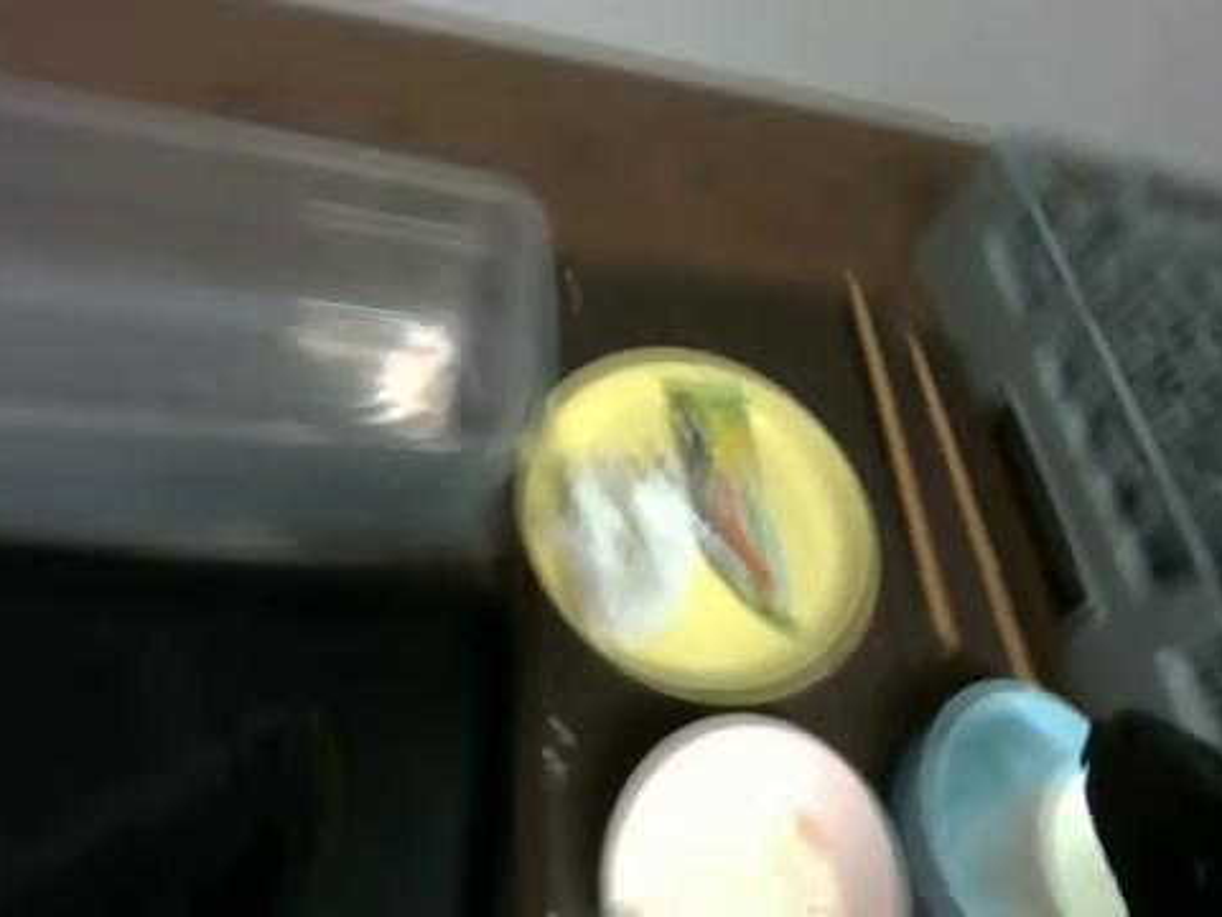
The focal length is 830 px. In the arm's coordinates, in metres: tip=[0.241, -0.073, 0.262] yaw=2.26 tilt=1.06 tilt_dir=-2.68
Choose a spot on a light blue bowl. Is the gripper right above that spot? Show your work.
Light blue bowl: at (996, 750)
Going straight down, the gripper lands at: (439, 903)
Error right in the image: about 0.246 m
Error up in the image: about 0.072 m
Image right, in the arm's axes = (cos(yaw), sin(yaw)) = (cos(2.26), sin(2.26)) = (-0.636, 0.772)
Image up, in the arm's axes = (-sin(yaw), cos(yaw)) = (-0.772, -0.636)
Move = error right * image right + error up * image up = 0.246 * (-0.636, 0.772) + 0.072 * (-0.772, -0.636) = (-0.212, 0.144) m
Goal = tip + move = (0.241, -0.073) + (-0.212, 0.144) = (0.029, 0.071) m
Length of the move = sqrt((-0.212)^2 + 0.144^2) = 0.256 m
Lined up (within 0.02 m)? 0.256 >= 0.02, so no
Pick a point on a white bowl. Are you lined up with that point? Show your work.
White bowl: at (747, 806)
Going straight down, the gripper lands at: (439, 903)
Error right in the image: about 0.119 m
Error up in the image: about 0.041 m
Image right, in the arm's axes = (cos(yaw), sin(yaw)) = (cos(2.26), sin(2.26)) = (-0.636, 0.772)
Image up, in the arm's axes = (-sin(yaw), cos(yaw)) = (-0.772, -0.636)
Move = error right * image right + error up * image up = 0.119 * (-0.636, 0.772) + 0.041 * (-0.772, -0.636) = (-0.107, 0.066) m
Goal = tip + move = (0.241, -0.073) + (-0.107, 0.066) = (0.134, -0.007) m
Length of the move = sqrt((-0.107)^2 + 0.066^2) = 0.126 m
Lined up (within 0.02 m)? 0.126 >= 0.02, so no
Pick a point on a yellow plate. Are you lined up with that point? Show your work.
Yellow plate: at (719, 661)
Going straight down, the gripper lands at: (439, 903)
Error right in the image: about 0.111 m
Error up in the image: about 0.107 m
Image right, in the arm's axes = (cos(yaw), sin(yaw)) = (cos(2.26), sin(2.26)) = (-0.636, 0.772)
Image up, in the arm's axes = (-sin(yaw), cos(yaw)) = (-0.772, -0.636)
Move = error right * image right + error up * image up = 0.111 * (-0.636, 0.772) + 0.107 * (-0.772, -0.636) = (-0.153, 0.018) m
Goal = tip + move = (0.241, -0.073) + (-0.153, 0.018) = (0.088, -0.055) m
Length of the move = sqrt((-0.153)^2 + 0.018^2) = 0.154 m
Lined up (within 0.02 m)? 0.154 >= 0.02, so no
